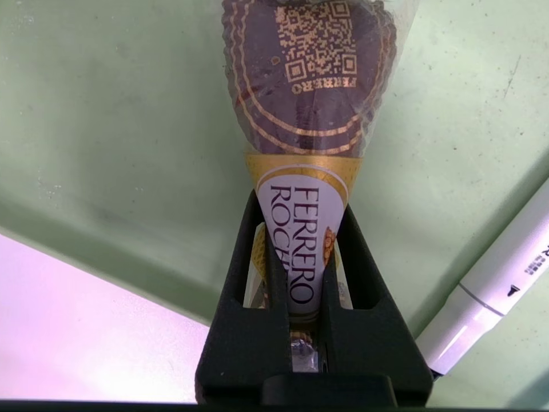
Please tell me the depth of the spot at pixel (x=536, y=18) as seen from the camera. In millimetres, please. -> 121 millimetres
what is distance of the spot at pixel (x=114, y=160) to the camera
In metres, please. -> 0.127 metres
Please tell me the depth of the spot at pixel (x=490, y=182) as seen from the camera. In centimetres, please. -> 13.6 centimetres
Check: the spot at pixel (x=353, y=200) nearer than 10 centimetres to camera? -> No
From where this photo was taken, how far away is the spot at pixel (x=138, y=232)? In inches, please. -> 5.3 inches
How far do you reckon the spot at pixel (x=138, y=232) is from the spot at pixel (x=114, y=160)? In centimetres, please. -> 2.7 centimetres
